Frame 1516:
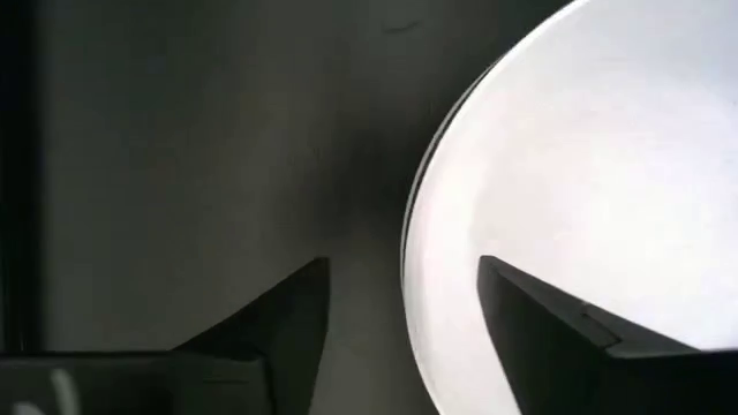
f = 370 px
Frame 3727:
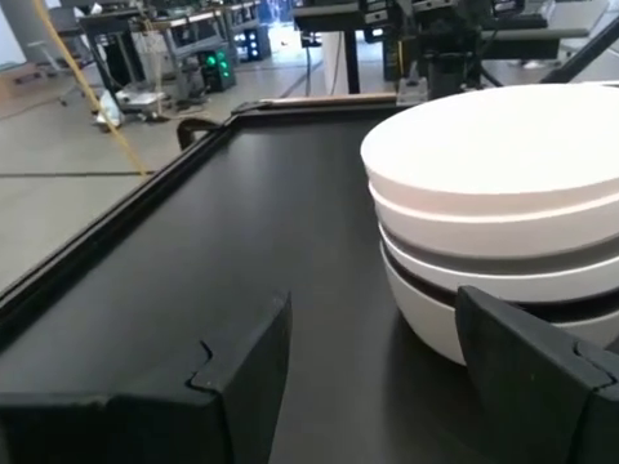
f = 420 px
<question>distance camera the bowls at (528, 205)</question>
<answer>approx. 164mm</answer>
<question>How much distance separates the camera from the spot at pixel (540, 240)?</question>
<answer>approx. 166mm</answer>
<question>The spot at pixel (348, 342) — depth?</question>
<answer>approx. 284mm</answer>
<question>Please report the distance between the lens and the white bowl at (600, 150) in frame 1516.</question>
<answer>approx. 143mm</answer>
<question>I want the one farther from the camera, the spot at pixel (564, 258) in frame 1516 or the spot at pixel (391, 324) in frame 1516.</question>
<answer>the spot at pixel (391, 324) in frame 1516</answer>
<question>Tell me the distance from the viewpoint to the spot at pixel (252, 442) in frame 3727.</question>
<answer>approx. 74mm</answer>
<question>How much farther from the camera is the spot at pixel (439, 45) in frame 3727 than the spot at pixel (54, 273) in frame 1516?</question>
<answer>451mm</answer>
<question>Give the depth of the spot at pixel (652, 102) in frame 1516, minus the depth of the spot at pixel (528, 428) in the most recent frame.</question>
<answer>65mm</answer>
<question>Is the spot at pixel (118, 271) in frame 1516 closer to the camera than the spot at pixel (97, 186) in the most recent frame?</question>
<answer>yes</answer>
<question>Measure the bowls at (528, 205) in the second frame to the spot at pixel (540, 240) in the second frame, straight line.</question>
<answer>approx. 16mm</answer>
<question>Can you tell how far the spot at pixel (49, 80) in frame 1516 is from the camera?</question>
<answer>approx. 160mm</answer>
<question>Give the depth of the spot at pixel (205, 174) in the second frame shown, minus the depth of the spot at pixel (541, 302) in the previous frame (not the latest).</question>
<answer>513mm</answer>
